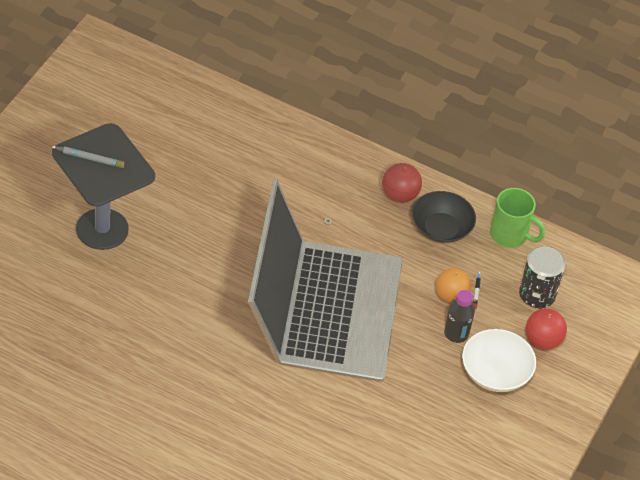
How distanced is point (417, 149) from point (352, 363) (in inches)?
53.67

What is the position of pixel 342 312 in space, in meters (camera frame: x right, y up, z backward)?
(0.043, -0.139, -4.232)

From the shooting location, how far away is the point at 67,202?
4.358 m

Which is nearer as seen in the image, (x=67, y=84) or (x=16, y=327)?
(x=16, y=327)

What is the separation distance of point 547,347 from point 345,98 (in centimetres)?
147.7

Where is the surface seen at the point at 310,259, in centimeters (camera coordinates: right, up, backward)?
(-1.9, -3.8, -430.6)

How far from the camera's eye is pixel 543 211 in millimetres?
5341

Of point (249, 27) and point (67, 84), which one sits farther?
point (249, 27)

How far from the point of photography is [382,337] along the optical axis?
13.790 ft

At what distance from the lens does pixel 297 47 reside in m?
5.612

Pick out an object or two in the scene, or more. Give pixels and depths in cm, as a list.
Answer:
- bowl (499, 360): 420.3 cm
- mug (514, 218): 431.4 cm

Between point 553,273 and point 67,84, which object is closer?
point 553,273

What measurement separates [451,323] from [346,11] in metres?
1.704

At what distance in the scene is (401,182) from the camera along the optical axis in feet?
14.365

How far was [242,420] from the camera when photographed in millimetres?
4070

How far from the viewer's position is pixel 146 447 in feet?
13.172

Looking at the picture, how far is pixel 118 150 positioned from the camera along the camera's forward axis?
13.741ft

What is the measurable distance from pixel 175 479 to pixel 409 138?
5.561 ft
